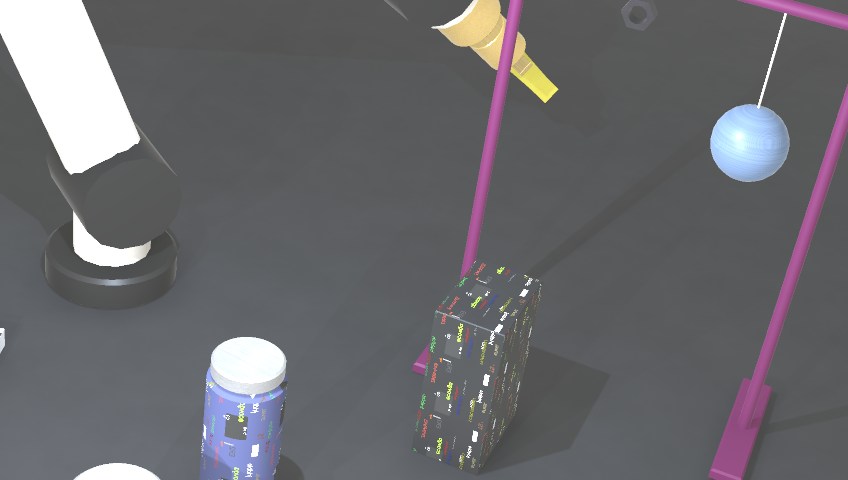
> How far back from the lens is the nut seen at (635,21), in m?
approximately 1.22 m
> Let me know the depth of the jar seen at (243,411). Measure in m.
approximately 1.12 m
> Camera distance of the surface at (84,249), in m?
approximately 1.41 m
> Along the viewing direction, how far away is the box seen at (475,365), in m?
approximately 1.22 m
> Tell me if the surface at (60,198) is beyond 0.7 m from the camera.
yes
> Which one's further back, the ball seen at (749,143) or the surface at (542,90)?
the surface at (542,90)
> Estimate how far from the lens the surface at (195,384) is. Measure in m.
approximately 1.33 m
